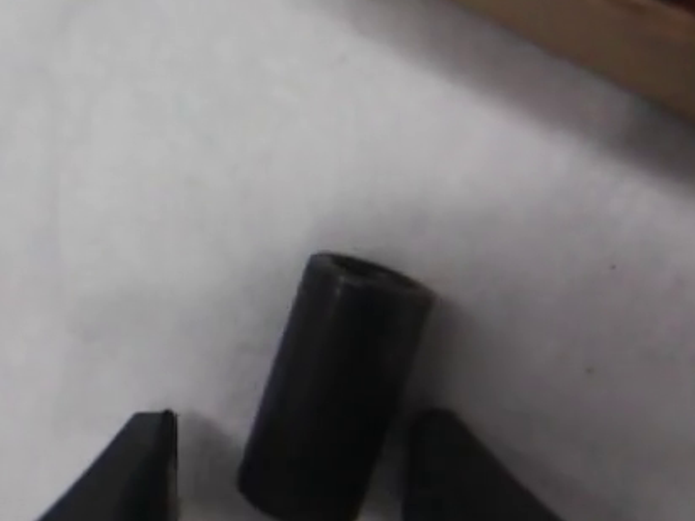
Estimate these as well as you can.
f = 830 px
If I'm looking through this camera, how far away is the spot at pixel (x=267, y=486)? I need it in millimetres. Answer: approx. 111 mm
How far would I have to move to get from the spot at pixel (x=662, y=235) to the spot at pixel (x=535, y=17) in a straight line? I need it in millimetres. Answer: approx. 41 mm
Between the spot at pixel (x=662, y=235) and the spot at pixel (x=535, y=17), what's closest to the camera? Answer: the spot at pixel (x=535, y=17)
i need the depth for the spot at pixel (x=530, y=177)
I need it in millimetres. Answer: approx. 118 mm
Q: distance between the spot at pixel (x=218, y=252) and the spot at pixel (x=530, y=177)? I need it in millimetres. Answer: approx. 46 mm
